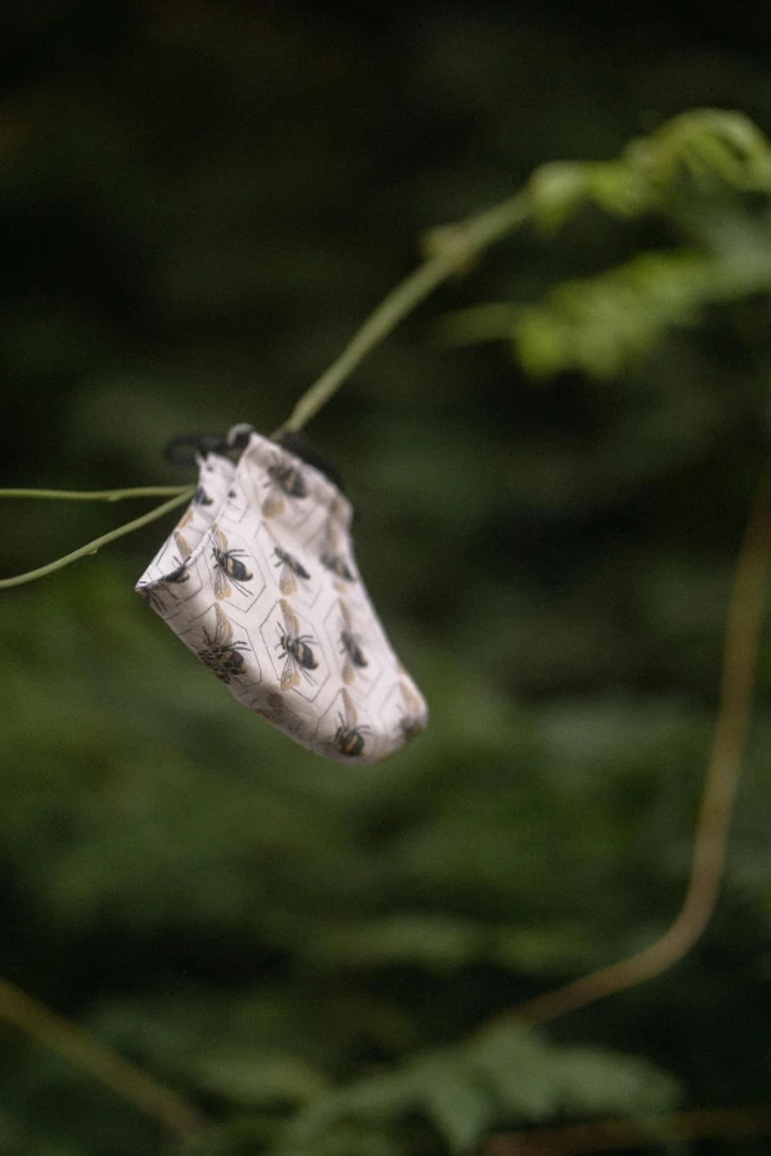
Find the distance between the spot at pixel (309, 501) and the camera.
Roughly 57.3 centimetres from the viewpoint.
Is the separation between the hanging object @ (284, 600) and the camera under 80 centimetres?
Yes
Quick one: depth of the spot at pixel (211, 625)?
The spot at pixel (211, 625) sits about 47.4 centimetres away.
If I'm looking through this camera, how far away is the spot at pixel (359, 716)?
The camera is 53.6 centimetres from the spot at pixel (359, 716).
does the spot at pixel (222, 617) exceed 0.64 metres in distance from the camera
No
